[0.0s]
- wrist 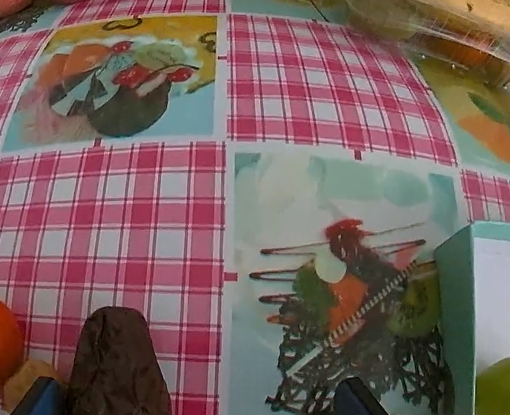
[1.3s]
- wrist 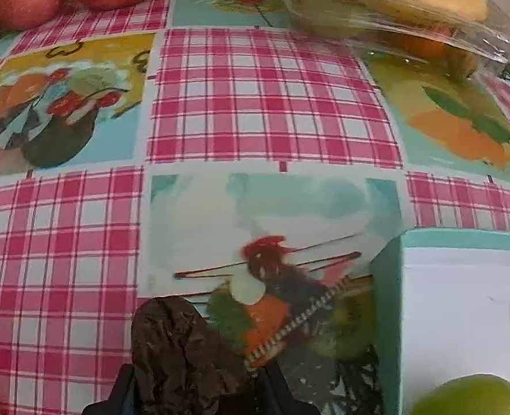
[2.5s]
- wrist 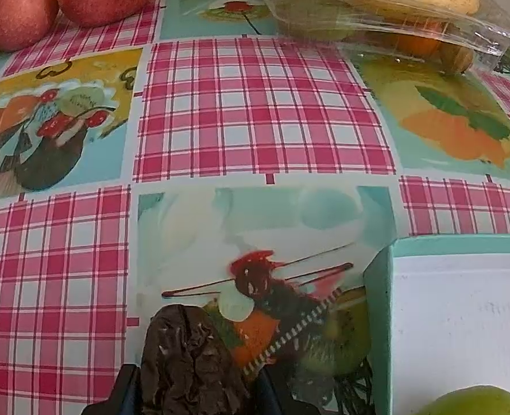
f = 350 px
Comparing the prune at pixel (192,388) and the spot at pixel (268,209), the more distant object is the spot at pixel (268,209).
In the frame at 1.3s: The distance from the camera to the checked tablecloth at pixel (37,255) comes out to 13.4 cm.
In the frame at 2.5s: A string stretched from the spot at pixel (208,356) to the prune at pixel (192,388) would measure 1.1 cm.
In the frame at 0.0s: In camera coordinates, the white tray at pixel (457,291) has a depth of 12.4 cm.
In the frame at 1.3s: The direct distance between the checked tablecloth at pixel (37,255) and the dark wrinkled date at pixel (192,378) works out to 9.6 cm.
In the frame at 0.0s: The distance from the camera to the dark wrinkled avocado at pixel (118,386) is 9.0 cm.
